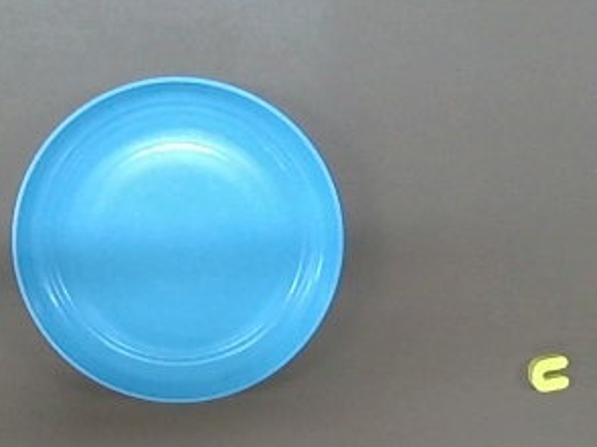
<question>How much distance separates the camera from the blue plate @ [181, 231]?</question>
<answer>Around 18.9 in</answer>
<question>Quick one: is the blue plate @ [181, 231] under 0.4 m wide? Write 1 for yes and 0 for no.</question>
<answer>1</answer>
